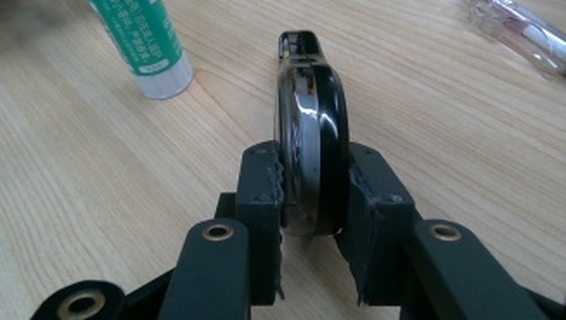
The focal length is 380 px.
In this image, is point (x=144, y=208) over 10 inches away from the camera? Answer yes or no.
no

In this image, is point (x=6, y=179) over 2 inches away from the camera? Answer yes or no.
yes

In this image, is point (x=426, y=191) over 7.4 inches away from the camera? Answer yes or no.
no

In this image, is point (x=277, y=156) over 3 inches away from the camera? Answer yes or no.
yes

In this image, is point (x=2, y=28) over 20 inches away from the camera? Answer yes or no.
no

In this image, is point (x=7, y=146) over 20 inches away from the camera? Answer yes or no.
no

